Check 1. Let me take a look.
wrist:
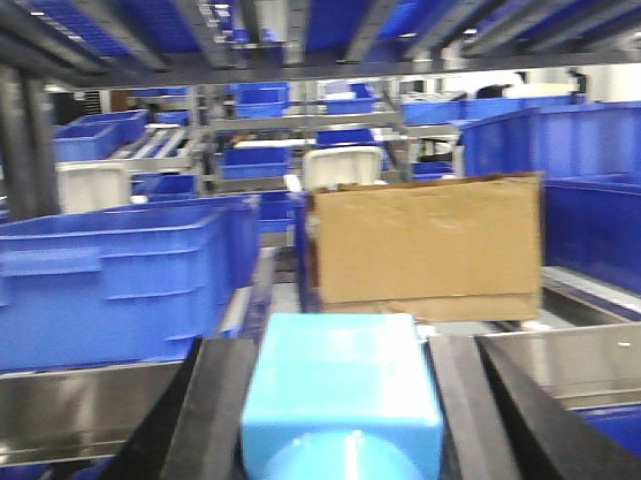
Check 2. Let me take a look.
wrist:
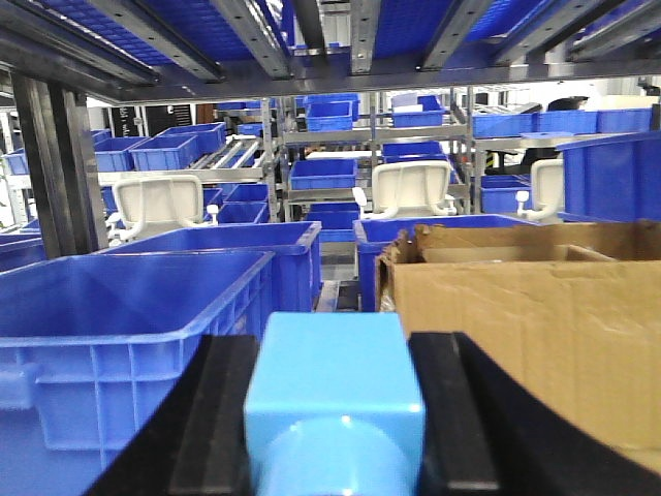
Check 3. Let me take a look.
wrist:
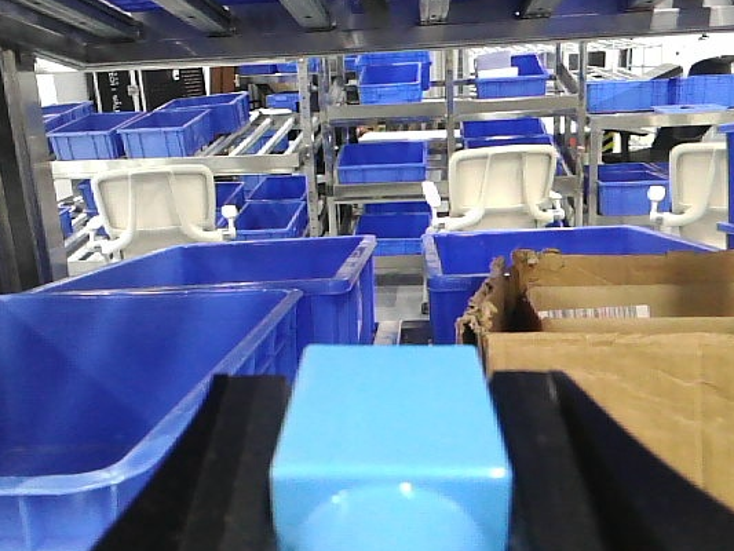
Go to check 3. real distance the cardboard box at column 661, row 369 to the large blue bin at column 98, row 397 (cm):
55
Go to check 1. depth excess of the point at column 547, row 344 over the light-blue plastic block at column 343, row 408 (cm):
55
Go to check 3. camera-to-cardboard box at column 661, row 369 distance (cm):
34
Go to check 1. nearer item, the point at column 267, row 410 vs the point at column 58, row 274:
point at column 267, row 410
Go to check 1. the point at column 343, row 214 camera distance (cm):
74
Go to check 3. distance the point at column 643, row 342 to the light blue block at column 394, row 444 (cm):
29
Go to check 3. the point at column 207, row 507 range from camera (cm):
9
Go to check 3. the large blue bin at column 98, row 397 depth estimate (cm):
69
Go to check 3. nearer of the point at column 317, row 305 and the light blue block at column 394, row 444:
light blue block at column 394, row 444
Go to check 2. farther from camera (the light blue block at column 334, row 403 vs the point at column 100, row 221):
point at column 100, row 221
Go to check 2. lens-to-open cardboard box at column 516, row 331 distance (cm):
42
